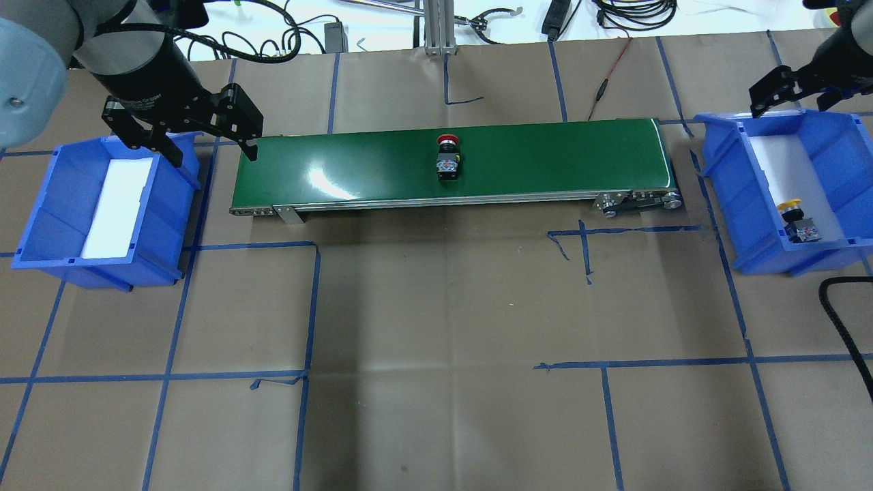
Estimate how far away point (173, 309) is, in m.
0.860
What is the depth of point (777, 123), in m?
0.894
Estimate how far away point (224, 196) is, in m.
0.949
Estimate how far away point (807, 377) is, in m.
0.753
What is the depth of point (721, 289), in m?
0.820
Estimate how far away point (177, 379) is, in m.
0.800
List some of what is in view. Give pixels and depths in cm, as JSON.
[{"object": "yellow push button", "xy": [799, 230], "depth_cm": 79.5}, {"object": "aluminium frame post", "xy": [438, 15], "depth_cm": 97.4}, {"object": "red black wire pair", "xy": [603, 86], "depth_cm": 100.8}, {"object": "black power adapter", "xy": [335, 36], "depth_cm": 120.9}]
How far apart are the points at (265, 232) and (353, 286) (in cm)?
21.1
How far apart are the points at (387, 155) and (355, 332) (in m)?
0.329
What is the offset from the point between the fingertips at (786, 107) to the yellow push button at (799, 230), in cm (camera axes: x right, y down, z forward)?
11.0, 17.0, 12.0
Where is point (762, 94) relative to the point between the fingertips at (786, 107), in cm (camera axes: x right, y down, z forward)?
-7.6, 0.1, -6.1
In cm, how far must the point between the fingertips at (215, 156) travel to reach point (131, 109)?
13.3
